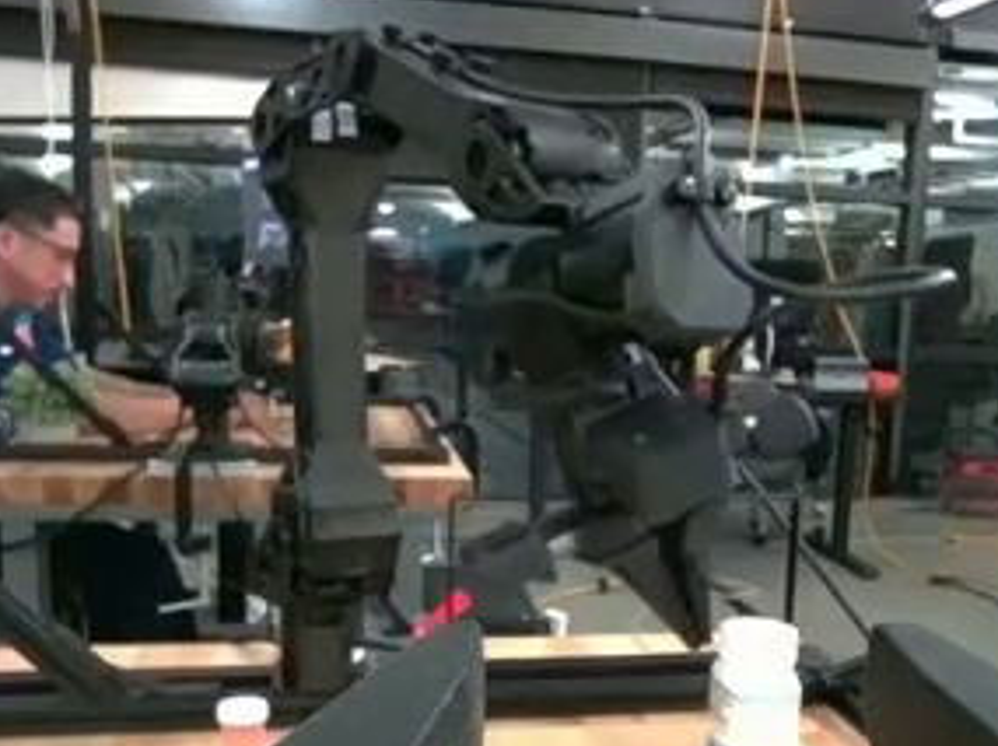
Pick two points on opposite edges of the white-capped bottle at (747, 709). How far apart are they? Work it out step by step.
True span ≈ 4.5 cm
Endpoints: (712, 709), (800, 709)
Span in pixels = 800 − 712 = 88 px
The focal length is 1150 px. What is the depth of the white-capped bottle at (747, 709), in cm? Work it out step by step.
Depth = focal length × true span / span in pixels = 1150 × 4.5 / 88 = 58.8 cm
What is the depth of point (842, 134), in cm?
481.5
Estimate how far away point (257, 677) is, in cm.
80.6
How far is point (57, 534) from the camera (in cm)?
185.1
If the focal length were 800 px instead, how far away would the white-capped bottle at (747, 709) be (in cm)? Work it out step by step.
Depth = focal length × true span / span in pixels = 800 × 4.5 / 88 = 40.9 cm
